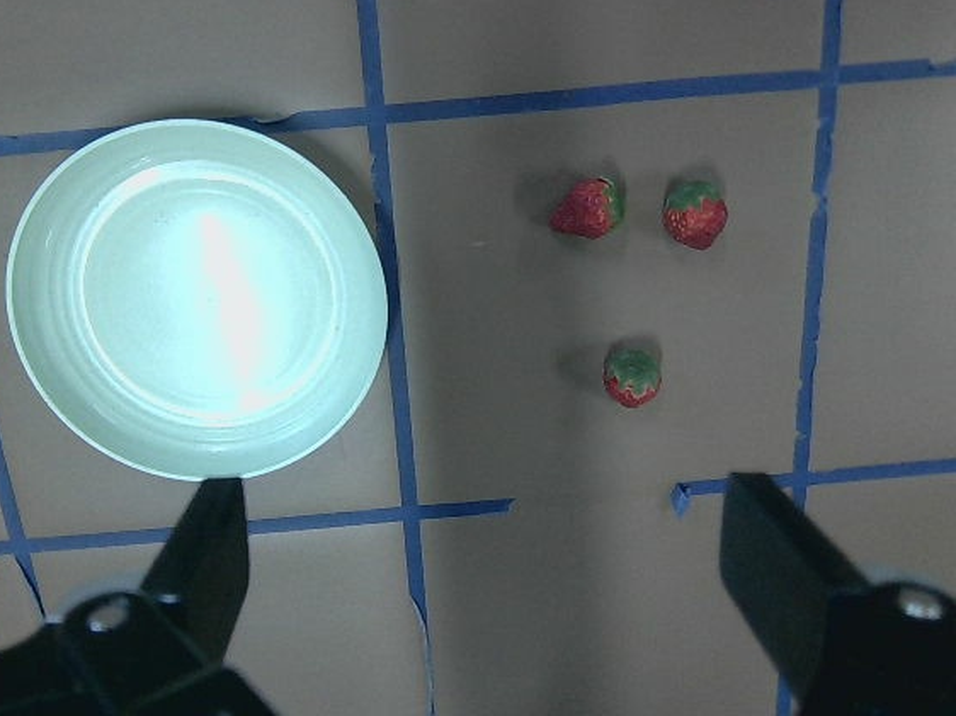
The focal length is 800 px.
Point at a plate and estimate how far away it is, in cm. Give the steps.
Pixel: (198, 315)
Endpoints: (7, 300), (385, 300)
Span in pixels = 385 - 7 = 378 px
Actual span: about 19.7 cm
Depth = focal length * actual span / span in pixels = 800 * 19.7 / 378 = 41.7 cm
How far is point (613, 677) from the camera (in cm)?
52.5
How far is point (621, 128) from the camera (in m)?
0.421
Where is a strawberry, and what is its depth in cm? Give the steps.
Pixel: (696, 213)
Endpoints: (695, 181), (695, 247)
Span in pixels = 247 - 181 = 66 px
Actual span: about 3.4 cm
Depth = focal length * actual span / span in pixels = 800 * 3.4 / 66 = 41.2 cm
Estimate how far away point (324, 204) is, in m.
0.412
